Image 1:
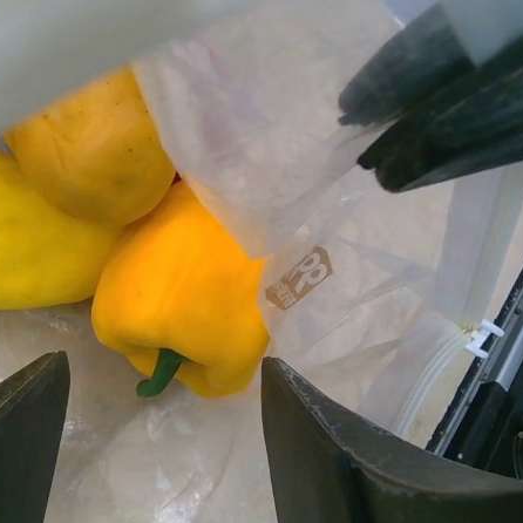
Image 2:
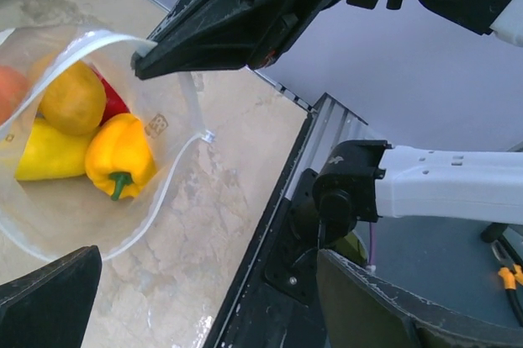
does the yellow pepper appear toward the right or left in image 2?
left
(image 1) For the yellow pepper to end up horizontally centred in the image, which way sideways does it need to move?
right
